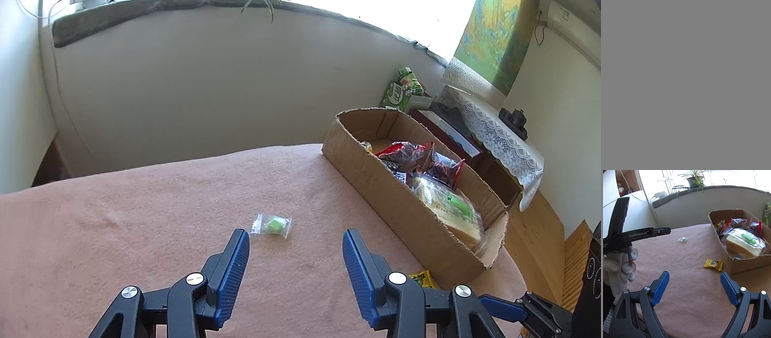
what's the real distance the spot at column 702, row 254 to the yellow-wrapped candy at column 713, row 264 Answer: Around 5.5 cm.
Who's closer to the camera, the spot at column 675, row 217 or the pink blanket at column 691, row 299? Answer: The pink blanket at column 691, row 299.
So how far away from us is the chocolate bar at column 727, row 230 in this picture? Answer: Around 22.9 cm.
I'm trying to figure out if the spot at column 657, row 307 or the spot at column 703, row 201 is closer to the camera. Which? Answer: The spot at column 657, row 307.
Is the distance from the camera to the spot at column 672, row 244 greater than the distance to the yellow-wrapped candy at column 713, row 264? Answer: Yes.
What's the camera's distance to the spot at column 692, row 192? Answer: Around 53.2 cm.
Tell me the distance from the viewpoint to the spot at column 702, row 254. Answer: Around 22.8 cm.
